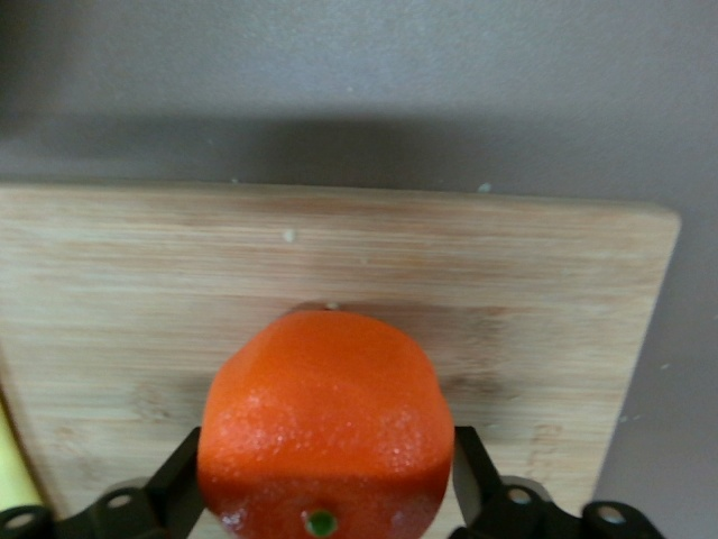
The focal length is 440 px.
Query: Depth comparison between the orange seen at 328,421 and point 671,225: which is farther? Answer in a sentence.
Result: Point 671,225 is deeper.
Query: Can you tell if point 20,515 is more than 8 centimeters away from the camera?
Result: Yes
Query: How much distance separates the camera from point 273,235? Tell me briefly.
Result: Roughly 13.7 centimeters.
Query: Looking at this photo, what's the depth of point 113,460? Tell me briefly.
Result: Somewhere near 17.5 centimeters.
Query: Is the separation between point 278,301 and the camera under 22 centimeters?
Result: Yes
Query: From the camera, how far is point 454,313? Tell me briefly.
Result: About 14.6 centimeters from the camera.
